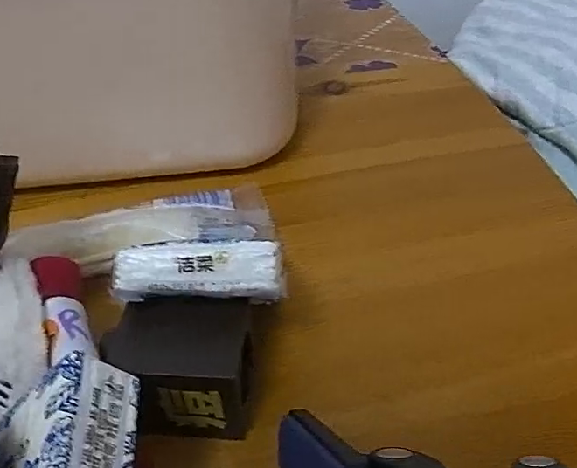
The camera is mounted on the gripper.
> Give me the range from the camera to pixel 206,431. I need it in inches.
7.8 inches
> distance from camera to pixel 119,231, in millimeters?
258 millimeters
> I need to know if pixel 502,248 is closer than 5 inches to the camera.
no
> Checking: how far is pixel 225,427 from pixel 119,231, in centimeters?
10.1 centimeters
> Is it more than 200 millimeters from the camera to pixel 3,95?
yes
